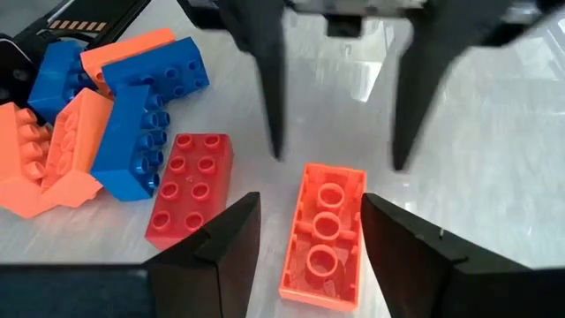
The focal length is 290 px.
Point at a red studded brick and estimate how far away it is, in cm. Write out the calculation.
Location: (190, 189)
Edge pixels: (160, 183), (226, 202)
Apparent size = sqrt((226 - 160)**2 + (202 - 183)**2) = 69 px
True size ~ 3.6 cm
Depth = focal length * true size / apparent size = 290 * 3.6 / 69 = 15.1 cm
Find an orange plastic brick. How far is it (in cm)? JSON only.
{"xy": [324, 233], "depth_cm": 13.1}
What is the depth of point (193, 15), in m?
0.153
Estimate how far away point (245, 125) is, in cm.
20.0
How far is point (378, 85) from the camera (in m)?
0.218
